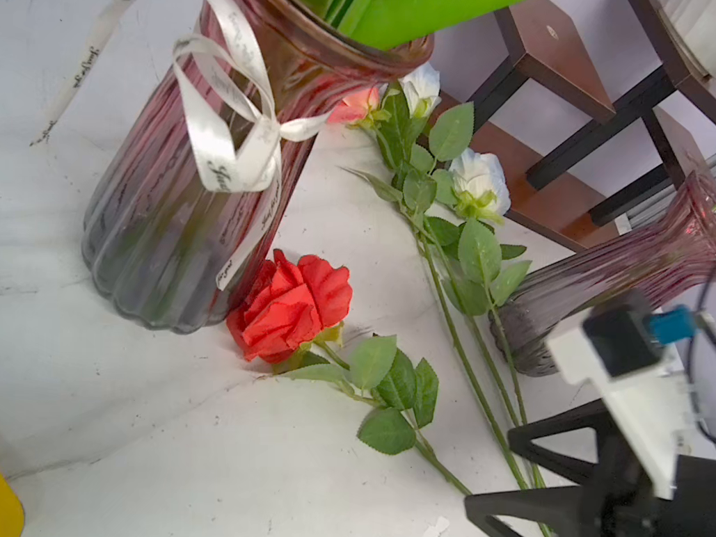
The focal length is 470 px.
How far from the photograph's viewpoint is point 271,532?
27.4 centimetres

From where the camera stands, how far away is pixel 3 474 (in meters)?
0.219

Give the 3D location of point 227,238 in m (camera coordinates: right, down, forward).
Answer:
(-0.065, -0.013, 0.234)

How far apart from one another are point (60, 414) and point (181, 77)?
0.203m

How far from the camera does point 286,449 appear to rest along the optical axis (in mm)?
305

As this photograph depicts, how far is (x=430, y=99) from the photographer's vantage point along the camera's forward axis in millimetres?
520

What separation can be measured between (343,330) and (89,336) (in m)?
0.183

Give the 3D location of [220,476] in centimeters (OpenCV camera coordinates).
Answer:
(-8.4, 11.8, 27.3)

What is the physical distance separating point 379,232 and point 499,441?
21.9 centimetres

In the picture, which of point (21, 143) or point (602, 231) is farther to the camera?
point (602, 231)

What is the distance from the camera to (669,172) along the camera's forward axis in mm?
621

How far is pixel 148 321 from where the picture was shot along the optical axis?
10.96 inches

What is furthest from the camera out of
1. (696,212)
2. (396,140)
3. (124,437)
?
(396,140)

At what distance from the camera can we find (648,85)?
56.9cm

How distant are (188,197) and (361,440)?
20.9cm

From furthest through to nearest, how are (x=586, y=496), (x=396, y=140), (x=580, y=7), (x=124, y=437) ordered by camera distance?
1. (x=580, y=7)
2. (x=396, y=140)
3. (x=124, y=437)
4. (x=586, y=496)

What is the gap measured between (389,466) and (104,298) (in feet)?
0.740

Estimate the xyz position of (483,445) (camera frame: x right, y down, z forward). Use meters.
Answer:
(0.114, 0.152, 0.412)

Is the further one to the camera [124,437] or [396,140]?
[396,140]

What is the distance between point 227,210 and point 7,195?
16.1 cm

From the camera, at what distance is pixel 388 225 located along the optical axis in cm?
48.2

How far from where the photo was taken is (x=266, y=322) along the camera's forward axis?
0.976 feet

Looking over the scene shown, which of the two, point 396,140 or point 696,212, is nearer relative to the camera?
point 696,212
